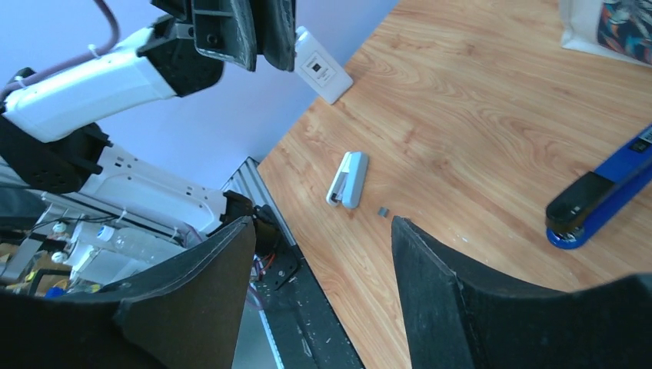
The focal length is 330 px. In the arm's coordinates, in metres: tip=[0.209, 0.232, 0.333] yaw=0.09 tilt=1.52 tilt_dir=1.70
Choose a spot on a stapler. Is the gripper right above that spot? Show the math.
Stapler: at (598, 194)
Going straight down, the gripper lands at: (497, 338)
Error right in the image ≈ 0.137 m
Error up in the image ≈ 0.101 m
Image right, in the arm's axes = (cos(yaw), sin(yaw)) = (cos(0.09), sin(0.09)) = (0.996, 0.090)
Image up, in the arm's axes = (-sin(yaw), cos(yaw)) = (-0.090, 0.996)
Move = error right × image right + error up × image up = 0.137 × (0.996, 0.090) + 0.101 × (-0.090, 0.996) = (0.127, 0.113) m
Target = tip + move = (0.209, 0.232) + (0.127, 0.113) = (0.336, 0.345) m
Length of the move = √(0.127² + 0.113²) = 0.170 m
Lined up (within 0.02 m)? 0.170 ≥ 0.02, so no
